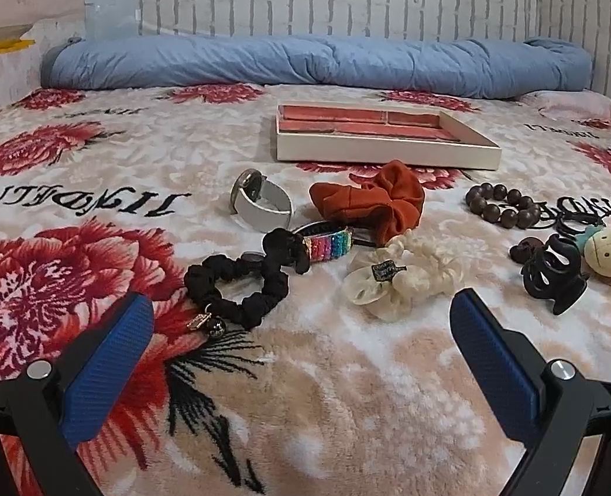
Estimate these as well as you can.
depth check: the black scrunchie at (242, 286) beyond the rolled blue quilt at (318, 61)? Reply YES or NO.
NO

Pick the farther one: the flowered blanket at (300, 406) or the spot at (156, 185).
spot at (156, 185)

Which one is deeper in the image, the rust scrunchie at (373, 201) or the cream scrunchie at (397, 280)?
rust scrunchie

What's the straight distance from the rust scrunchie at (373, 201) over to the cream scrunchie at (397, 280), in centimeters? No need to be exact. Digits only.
9

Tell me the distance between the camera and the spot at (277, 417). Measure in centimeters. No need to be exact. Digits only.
15

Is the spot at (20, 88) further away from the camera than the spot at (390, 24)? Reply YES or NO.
NO

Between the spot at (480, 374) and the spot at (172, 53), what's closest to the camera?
spot at (480, 374)

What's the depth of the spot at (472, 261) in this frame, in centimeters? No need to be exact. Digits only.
27

